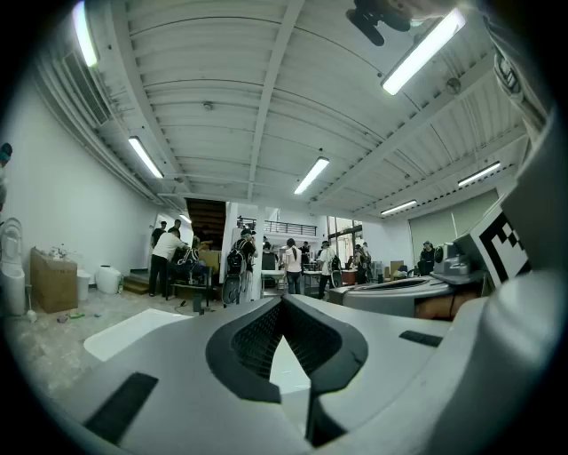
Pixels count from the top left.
From the lens, point <181, 309> is about 185 centimetres away.
The depth at point <401, 154> is 178 centimetres.
The distance from the camera to point <271, 129> comes out to 167 centimetres.
